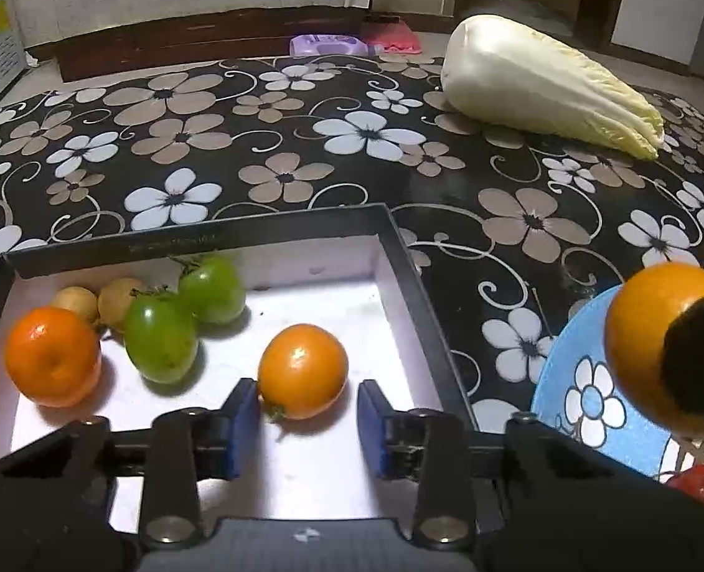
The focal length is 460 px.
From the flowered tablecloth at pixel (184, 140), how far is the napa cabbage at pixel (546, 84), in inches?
10.4 inches.
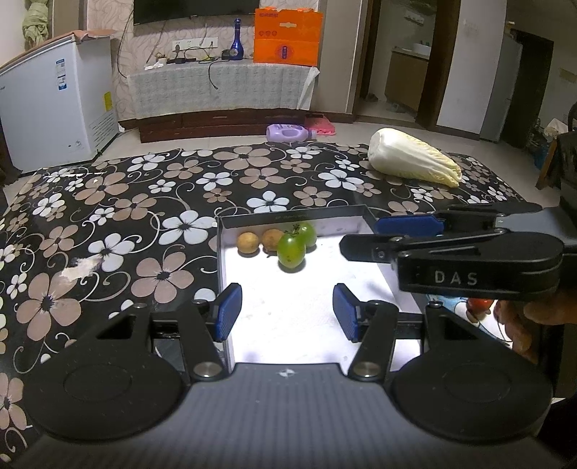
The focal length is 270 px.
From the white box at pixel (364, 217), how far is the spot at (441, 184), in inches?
11.1 inches.
